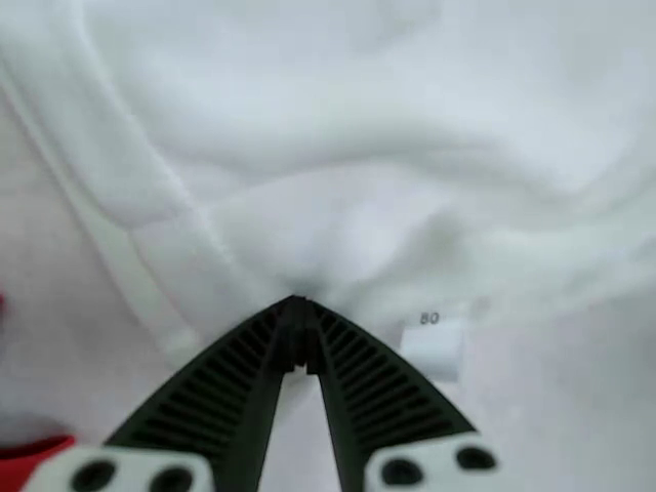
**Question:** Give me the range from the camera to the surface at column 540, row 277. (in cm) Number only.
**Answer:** 11.6

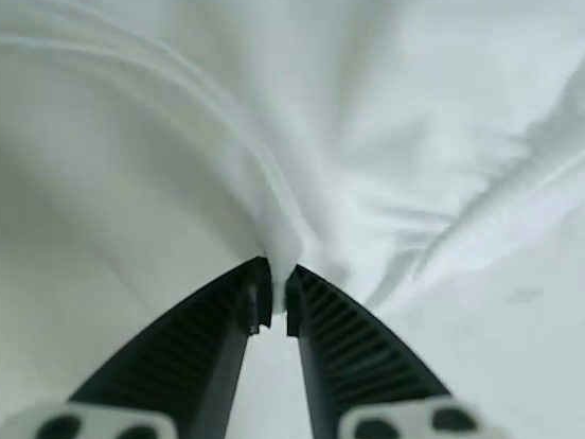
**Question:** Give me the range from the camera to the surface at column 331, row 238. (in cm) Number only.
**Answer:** 13.4

